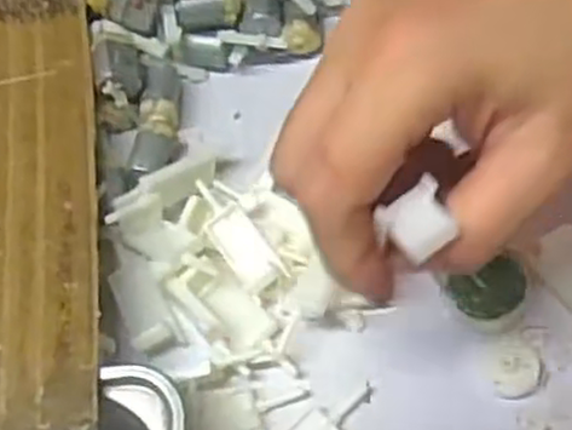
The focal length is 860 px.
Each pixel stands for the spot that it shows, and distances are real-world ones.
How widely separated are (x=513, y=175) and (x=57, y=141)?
0.674 feet

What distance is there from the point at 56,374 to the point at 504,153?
0.557ft

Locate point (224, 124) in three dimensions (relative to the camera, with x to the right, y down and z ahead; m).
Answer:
(-0.028, -0.042, 0.397)

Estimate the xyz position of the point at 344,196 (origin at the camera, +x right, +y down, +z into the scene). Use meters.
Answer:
(0.015, -0.005, 0.220)

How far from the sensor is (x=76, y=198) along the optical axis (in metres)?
0.34

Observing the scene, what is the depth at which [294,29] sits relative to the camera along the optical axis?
39.4cm

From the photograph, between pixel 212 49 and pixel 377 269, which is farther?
pixel 212 49

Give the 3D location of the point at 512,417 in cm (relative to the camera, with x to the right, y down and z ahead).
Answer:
(8.5, 7.6, 32.0)

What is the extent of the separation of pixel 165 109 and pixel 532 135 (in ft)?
0.65

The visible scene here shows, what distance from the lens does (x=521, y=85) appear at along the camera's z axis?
21.7 cm

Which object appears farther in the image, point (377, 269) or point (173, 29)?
point (173, 29)

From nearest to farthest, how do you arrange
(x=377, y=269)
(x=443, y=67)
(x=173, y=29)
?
1. (x=443, y=67)
2. (x=377, y=269)
3. (x=173, y=29)

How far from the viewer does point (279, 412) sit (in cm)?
32.9

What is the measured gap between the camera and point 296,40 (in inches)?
15.57

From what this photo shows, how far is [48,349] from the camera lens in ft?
1.00

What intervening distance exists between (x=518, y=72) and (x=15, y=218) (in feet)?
0.68

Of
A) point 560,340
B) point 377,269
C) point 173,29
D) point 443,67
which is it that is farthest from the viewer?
point 173,29

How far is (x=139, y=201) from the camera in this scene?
35.1 centimetres

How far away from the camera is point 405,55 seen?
0.21 metres

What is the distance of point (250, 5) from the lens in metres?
0.39

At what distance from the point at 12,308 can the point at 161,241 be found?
7.0cm

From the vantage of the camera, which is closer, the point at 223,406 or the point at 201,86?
the point at 223,406

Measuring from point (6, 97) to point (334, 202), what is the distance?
212 millimetres
